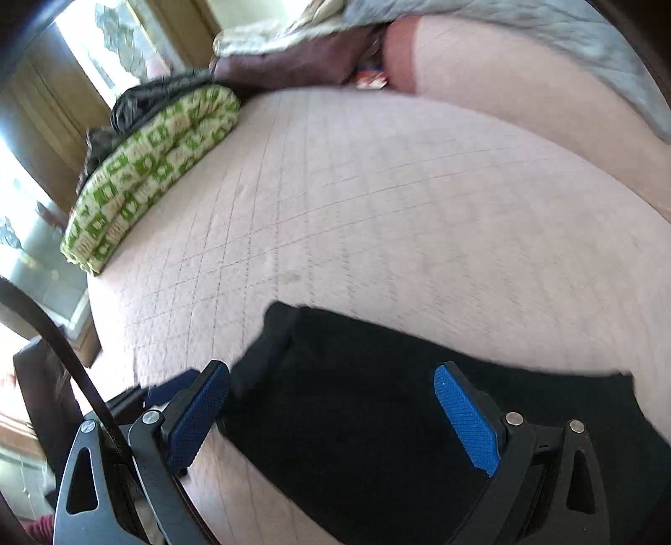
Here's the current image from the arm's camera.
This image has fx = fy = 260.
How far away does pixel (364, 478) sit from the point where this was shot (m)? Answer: 0.141
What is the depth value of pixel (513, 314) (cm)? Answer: 17.7
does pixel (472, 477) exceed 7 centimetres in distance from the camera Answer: yes
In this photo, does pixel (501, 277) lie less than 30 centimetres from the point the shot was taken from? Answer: yes
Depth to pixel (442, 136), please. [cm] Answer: 29.7
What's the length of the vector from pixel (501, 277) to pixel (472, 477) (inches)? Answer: 6.5
